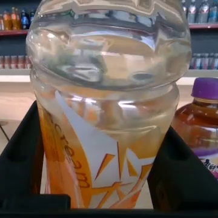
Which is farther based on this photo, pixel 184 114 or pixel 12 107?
pixel 12 107

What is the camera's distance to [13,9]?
5.942 ft

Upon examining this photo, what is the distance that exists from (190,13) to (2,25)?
172.1cm

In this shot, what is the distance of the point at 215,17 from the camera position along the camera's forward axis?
1.812 m

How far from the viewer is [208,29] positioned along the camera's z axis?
183.7 centimetres

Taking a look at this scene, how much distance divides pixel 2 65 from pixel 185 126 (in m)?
1.983

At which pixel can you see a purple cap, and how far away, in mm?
[210, 89], 210 mm

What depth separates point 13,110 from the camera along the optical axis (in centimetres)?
63.2

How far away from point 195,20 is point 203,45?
0.235m

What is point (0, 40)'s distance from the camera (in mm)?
1934

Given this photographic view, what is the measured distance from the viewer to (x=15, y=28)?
6.089 feet

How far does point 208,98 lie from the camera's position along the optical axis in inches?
8.34

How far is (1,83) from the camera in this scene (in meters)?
0.599

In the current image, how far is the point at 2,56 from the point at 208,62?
1.839 m

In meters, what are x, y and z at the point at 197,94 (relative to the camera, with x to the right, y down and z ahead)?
(0.088, -0.015, 0.216)

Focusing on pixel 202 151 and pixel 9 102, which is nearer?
pixel 202 151

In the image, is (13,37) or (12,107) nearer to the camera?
(12,107)

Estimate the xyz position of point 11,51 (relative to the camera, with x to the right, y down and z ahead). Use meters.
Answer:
(-1.039, -0.619, 1.970)
